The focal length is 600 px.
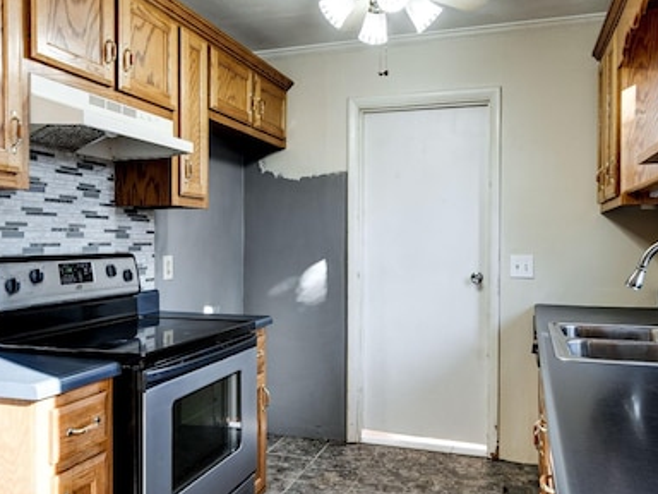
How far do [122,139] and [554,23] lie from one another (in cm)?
222

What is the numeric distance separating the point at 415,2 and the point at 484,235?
56.7 inches

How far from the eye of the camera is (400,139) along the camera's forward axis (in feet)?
11.1

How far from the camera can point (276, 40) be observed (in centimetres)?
334

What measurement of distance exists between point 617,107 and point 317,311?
6.17 ft

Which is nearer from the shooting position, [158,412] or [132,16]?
[158,412]

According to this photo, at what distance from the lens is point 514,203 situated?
3.13 meters

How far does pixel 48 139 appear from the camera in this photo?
2.03 m

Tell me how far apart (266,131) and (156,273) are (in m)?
1.00

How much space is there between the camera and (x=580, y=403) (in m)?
1.21

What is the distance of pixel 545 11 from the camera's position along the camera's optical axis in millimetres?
2915

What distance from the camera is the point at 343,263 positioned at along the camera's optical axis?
3.43 metres

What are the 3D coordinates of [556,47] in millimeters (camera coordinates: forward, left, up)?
(3054, -1157, 1020)

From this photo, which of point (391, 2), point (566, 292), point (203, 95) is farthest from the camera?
point (566, 292)

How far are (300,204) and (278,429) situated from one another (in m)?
1.34

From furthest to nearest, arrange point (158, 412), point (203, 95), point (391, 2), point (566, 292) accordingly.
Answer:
point (566, 292), point (203, 95), point (391, 2), point (158, 412)

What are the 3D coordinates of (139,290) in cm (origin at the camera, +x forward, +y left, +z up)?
(256, 82, -19)

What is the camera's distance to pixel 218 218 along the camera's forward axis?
335 cm

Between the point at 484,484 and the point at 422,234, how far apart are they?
4.32ft

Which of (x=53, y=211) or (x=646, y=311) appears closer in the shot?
(x=53, y=211)

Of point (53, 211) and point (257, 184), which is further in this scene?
point (257, 184)

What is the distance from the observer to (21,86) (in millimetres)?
1659

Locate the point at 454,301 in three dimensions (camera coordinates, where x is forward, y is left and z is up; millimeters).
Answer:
(3288, -690, -295)
